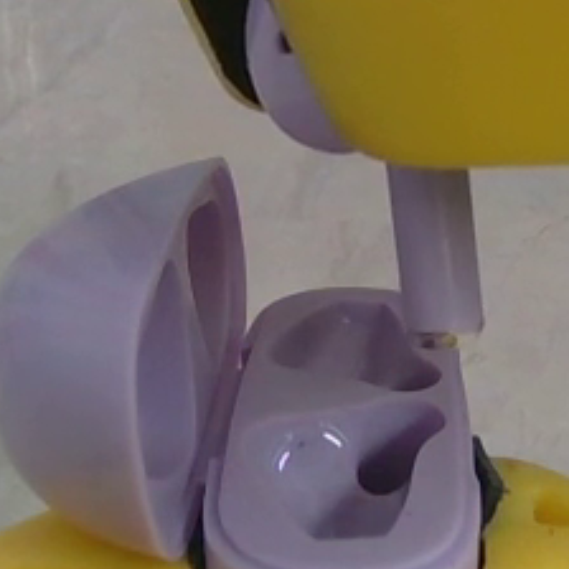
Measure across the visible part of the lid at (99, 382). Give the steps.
Actual size ≈ 2.8 cm
Opposite edges: (63, 515), (156, 174)
Apparent size = √((156 - 63)² + (515 - 174)²) = 353 px
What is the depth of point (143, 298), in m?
0.066
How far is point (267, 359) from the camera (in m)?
0.088
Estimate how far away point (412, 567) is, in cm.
6.3
